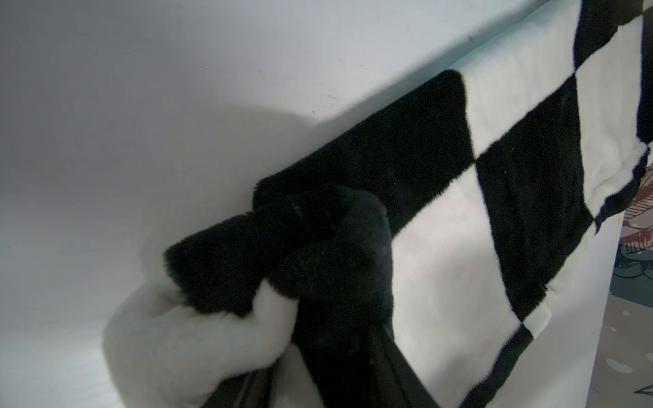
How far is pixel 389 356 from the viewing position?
0.072 metres

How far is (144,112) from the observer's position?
8.6 cm

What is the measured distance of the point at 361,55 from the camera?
0.122 metres

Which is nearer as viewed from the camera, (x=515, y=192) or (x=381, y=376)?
(x=381, y=376)

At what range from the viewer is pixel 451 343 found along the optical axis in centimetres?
16.4

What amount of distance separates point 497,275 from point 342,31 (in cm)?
20.3

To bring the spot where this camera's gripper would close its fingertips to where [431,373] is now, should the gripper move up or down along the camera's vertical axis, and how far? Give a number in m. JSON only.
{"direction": "down", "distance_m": 0.060}

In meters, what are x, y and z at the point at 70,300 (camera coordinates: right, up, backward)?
(-0.093, -0.034, -0.084)

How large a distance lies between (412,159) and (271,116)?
3.17 inches

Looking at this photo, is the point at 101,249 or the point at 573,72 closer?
the point at 101,249

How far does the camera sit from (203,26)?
9.1 cm

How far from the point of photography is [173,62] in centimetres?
8.8

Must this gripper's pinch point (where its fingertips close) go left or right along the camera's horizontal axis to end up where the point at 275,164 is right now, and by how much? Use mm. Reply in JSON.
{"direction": "left", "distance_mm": 23}

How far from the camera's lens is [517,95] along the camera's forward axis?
0.167 meters

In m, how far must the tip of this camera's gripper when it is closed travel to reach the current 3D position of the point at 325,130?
0.087

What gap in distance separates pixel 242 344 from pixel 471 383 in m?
0.211

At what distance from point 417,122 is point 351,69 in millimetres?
46

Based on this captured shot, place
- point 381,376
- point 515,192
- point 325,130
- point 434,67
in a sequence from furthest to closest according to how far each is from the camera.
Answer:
point 515,192, point 434,67, point 325,130, point 381,376

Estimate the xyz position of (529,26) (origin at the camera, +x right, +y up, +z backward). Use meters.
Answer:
(0.151, 0.120, -0.168)

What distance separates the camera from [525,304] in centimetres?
21.0

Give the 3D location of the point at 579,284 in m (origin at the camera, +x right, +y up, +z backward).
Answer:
(0.340, -0.105, -0.303)

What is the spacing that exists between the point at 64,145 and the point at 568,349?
0.535 m

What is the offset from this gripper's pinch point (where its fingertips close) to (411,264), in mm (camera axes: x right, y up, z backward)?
(53, 14, -44)

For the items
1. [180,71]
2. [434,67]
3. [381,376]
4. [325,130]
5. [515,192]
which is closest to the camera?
[381,376]

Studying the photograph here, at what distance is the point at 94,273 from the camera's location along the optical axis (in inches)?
3.38

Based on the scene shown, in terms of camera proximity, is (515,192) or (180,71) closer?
(180,71)

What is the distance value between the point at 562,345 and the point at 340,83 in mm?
431
